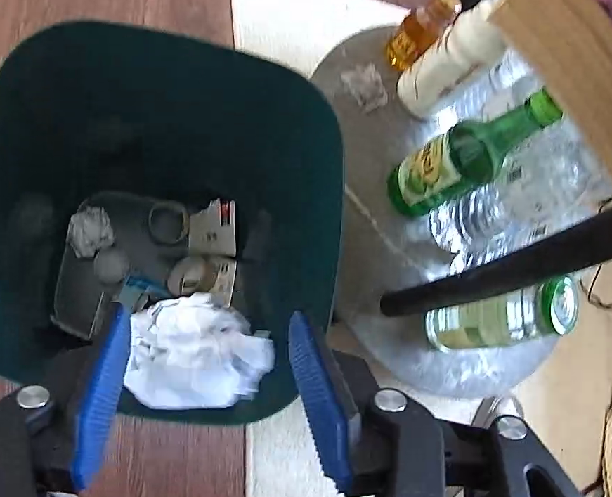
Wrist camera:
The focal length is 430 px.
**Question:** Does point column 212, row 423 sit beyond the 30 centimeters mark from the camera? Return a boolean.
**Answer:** false

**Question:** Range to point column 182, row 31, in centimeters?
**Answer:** 55.4 centimeters or so.

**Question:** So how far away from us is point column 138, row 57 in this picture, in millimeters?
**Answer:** I'd say 253 millimeters.

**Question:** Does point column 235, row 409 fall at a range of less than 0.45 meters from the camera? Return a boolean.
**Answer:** true

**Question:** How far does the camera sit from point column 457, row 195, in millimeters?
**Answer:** It's 390 millimeters away.

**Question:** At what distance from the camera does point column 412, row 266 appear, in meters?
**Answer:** I'd say 0.451 meters.

